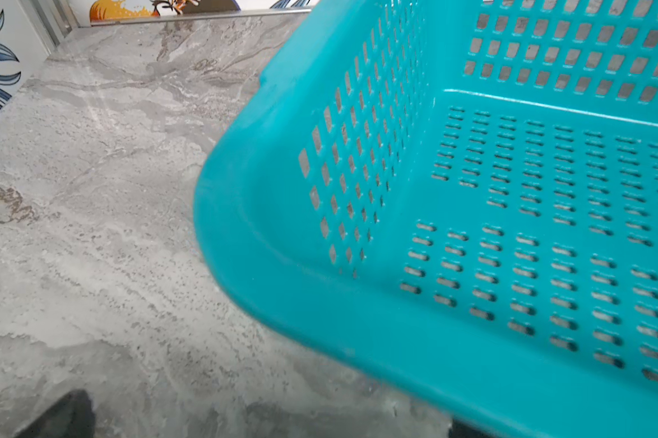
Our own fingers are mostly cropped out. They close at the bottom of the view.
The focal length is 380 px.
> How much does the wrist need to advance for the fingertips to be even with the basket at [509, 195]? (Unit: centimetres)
That'd be 12 cm.
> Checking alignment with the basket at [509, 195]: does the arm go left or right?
I'm going with right.
